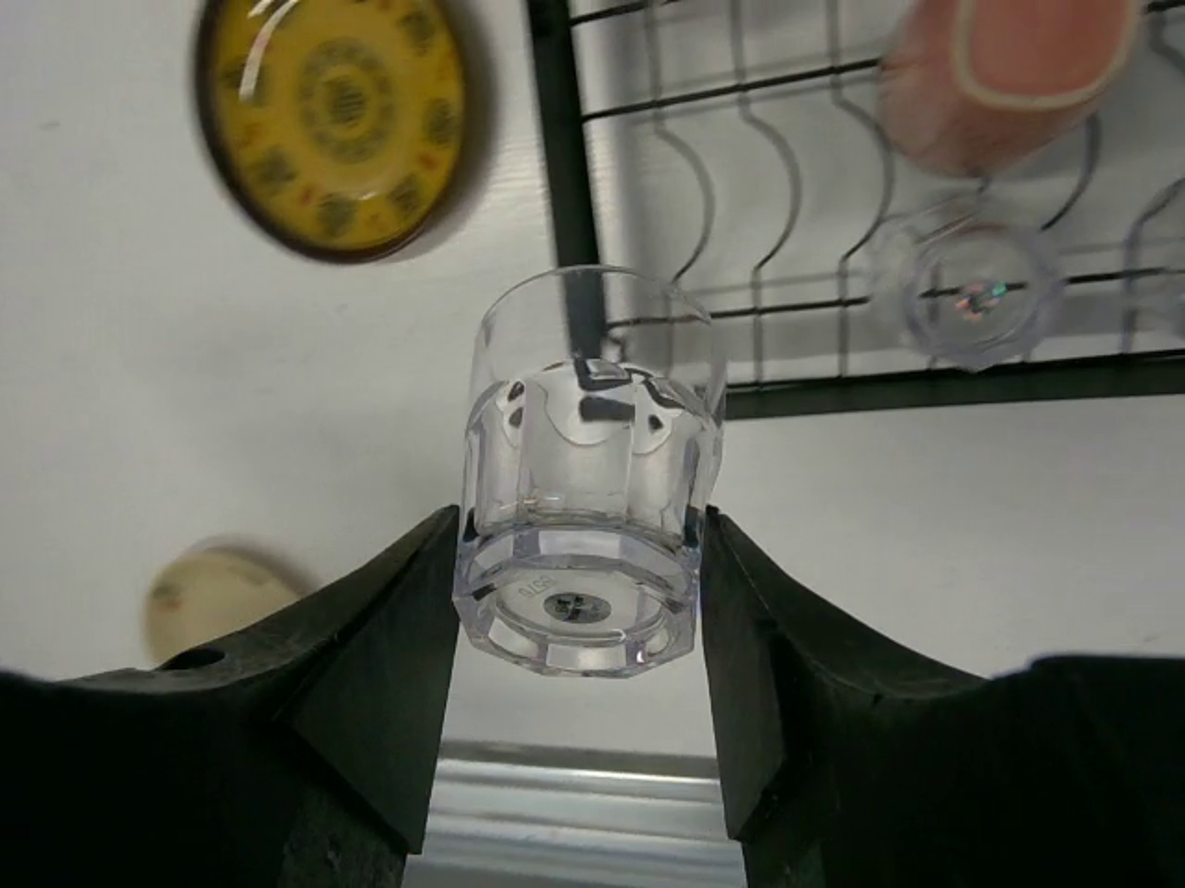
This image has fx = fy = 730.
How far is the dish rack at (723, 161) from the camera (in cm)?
29.8
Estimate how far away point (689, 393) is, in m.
0.143
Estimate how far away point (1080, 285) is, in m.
0.288
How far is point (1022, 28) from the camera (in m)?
0.183
